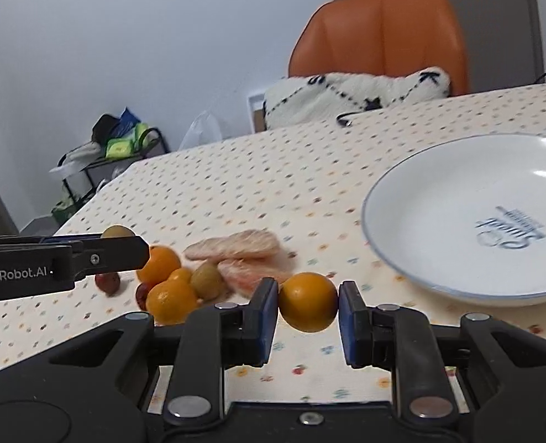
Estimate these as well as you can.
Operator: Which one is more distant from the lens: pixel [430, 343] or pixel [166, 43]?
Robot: pixel [166, 43]
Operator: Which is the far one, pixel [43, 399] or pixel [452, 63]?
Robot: pixel [452, 63]
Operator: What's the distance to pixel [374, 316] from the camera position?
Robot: 10.3 centimeters
